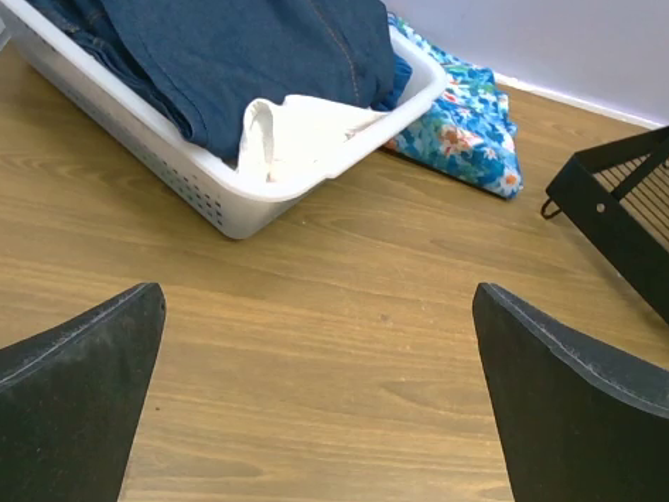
Which one is deeper in the image, pixel <133, 270> or pixel <526, 45>?

pixel <526, 45>

How much distance lies between pixel <170, 284> and pixel <473, 168>, point to point?

~0.31 m

From the camera's point of view, is pixel <241, 497> more than 0.6 m away? Reply YES or NO.

NO

